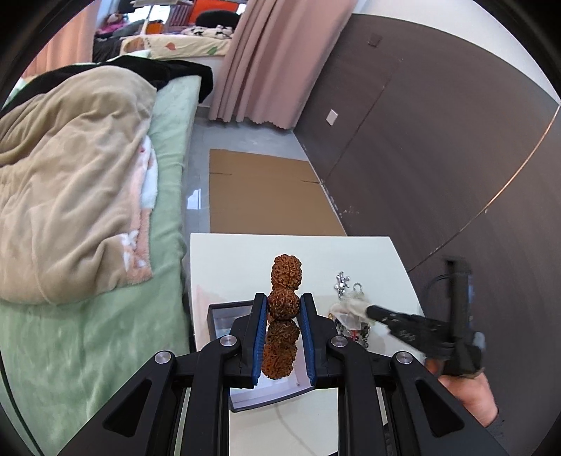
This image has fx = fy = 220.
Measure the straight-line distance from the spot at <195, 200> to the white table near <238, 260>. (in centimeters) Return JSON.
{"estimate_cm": 73.5}
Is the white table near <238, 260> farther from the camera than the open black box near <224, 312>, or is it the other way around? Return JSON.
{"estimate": "white table"}
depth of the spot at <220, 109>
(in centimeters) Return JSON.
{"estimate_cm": 125.3}
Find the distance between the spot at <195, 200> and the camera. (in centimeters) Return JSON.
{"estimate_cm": 93.5}
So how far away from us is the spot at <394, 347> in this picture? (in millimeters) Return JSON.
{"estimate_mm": 320}
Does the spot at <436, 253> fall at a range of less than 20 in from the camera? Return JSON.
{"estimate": false}
